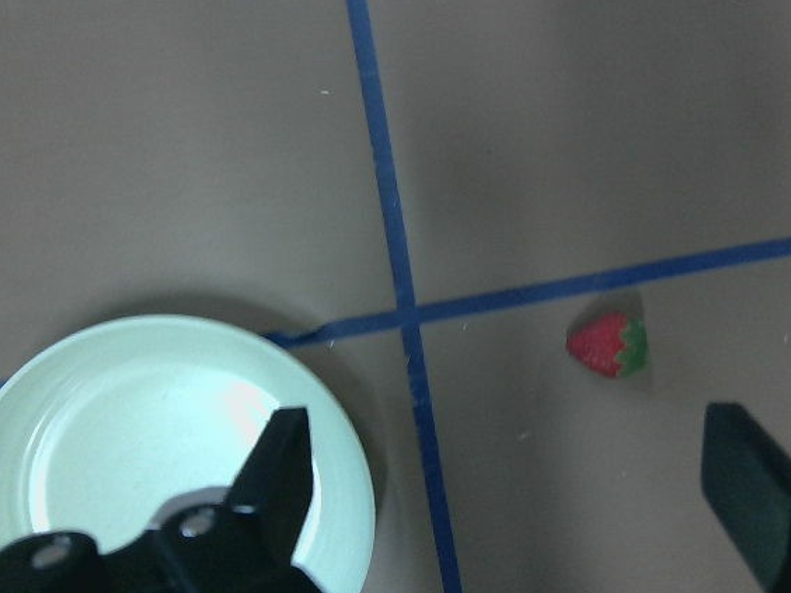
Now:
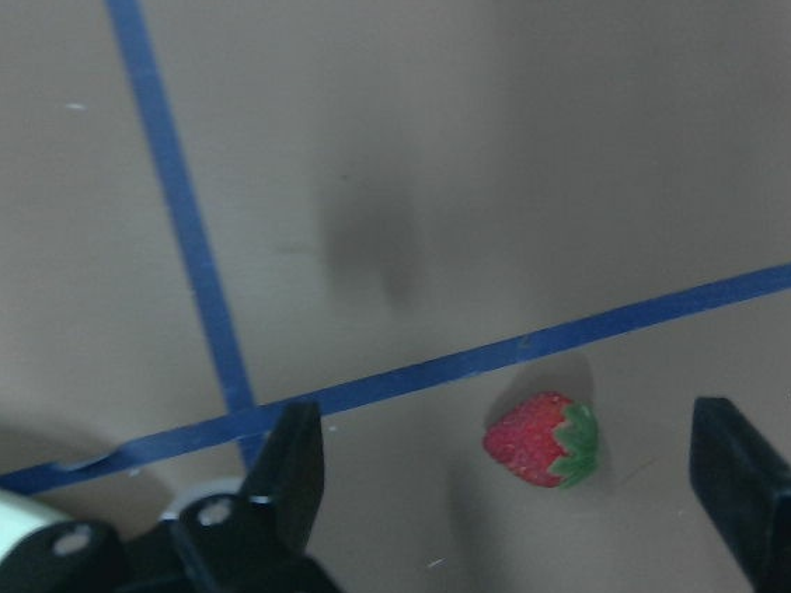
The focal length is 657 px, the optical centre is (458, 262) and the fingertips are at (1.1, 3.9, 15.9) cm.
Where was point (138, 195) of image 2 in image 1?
[357, 154]
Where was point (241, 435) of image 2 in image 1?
[404, 324]
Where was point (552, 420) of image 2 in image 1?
[617, 325]
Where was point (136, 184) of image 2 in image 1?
[356, 146]
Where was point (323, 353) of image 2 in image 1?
[463, 274]
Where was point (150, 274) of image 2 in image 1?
[359, 208]
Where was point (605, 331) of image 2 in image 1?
[653, 275]
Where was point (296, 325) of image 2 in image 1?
[447, 253]
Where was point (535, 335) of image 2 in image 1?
[605, 273]
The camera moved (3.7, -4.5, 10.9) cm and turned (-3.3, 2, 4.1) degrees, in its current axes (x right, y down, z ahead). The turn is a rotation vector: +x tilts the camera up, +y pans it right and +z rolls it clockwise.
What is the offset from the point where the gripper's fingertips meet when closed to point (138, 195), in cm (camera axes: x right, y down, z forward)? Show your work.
In image 1: (357, 154)
Lens distortion: small
Without the rotation = (357, 154) rotated by (3.3, -2, -4.1) degrees = (323, 122)
Shift in x = 323 − 138 = 185 px
Pixels from centre = 323 − 458 = -135 px
Depth = (focal length × move right − pixels from centre × move ahead) / shift = (657 × 3.7 − (-135) × 10.9) / 185 = (2430.9 − (-1471.5)) / 185 = 3902.4 / 185 = 21.1 cm
Right of the camera = (x − centre x) × depth / focal length = (138 − 458) × 21.1 / 657 = -10.3 cm
Down from the camera = (y − centre y) × depth / focal length = (195 − 262) × 21.1 / 657 = -2.2 cm
Offset = (right, down, depth) − fingertips = (-10.3, -2.2, 21.1) − (1.1, 3.9, 15.9) = (-11.4, -6.1, 5.2) cm
Between the fingers? no
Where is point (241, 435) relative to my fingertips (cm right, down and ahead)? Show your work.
In image 1: (404, 324)
Lens distortion: small
Without the rotation = (404, 324) rotated by (3.3, -2, -4.1) degrees = (384, 291)
Shift in y = 291 − 435 = -144 px
Pixels from centre = 291 − 262 = 29 px
Depth = (focal length × move down − pixels from centre × move ahead) / shift = (657 × (-4.5) − 29 × 10.9) / (-144) = (-2956.5 − 316.1) / (-144) = -3272.6 / (-144) = 22.7 cm
Right of the camera = (x − centre x) × depth / focal length = (241 − 458) × 22.7 / 657 = -7.5 cm
Down from the camera = (y − centre y) × depth / focal length = (435 − 262) × 22.7 / 657 = 6.0 cm
Offset = (right, down, depth) − fingertips = (-7.5, 6.0, 22.7) − (1.1, 3.9, 15.9) = (-8.6, 2.1, 6.8) cm
Between the fingers? no
